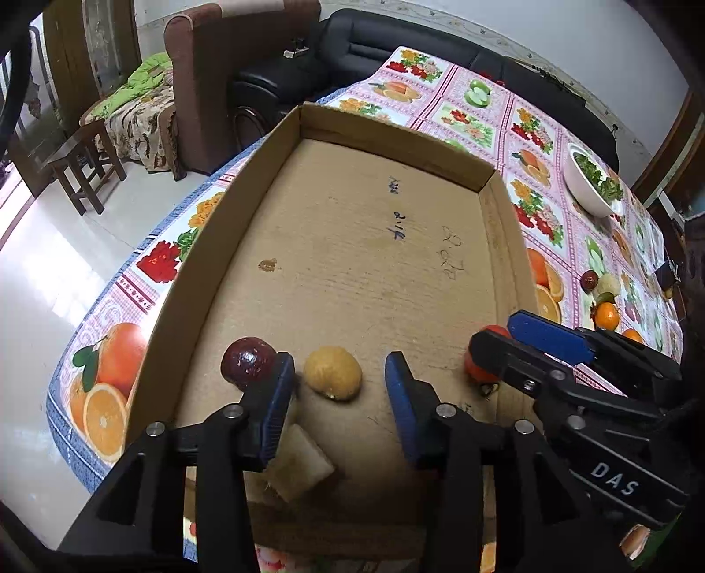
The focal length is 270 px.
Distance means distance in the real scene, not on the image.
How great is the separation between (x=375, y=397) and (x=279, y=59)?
1.526 meters

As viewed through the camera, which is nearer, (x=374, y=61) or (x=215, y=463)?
(x=215, y=463)

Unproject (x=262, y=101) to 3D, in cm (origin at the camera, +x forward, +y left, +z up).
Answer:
(95.8, 33.6, 82.8)

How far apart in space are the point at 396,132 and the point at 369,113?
110 millimetres

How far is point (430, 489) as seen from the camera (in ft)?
0.386

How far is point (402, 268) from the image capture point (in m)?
0.183

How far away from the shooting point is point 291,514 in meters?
0.104

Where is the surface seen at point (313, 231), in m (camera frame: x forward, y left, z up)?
(0.186, 0.018, 0.040)

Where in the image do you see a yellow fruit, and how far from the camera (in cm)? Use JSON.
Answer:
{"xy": [333, 373], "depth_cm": 12.1}

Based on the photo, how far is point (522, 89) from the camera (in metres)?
0.839

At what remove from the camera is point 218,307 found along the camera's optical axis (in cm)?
15.1

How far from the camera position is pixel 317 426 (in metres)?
0.129

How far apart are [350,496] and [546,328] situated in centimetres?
14.2

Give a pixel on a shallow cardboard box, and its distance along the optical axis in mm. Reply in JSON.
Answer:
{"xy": [247, 212], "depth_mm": 177}

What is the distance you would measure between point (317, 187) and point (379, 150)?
84 millimetres

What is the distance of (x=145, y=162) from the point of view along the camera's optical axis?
1.235 metres

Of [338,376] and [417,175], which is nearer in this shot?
[338,376]

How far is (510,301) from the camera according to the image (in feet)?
0.569

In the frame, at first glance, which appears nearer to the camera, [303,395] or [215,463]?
[215,463]

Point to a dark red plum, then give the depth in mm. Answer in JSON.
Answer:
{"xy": [248, 362], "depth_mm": 118}
